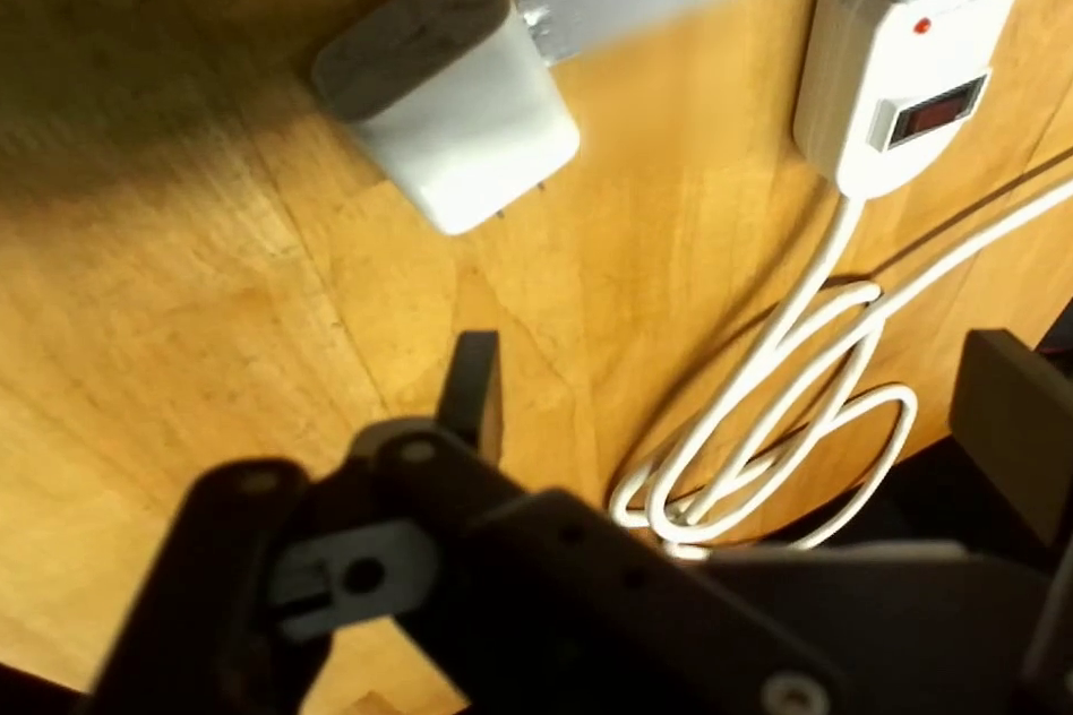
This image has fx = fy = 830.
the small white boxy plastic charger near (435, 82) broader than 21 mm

Yes.

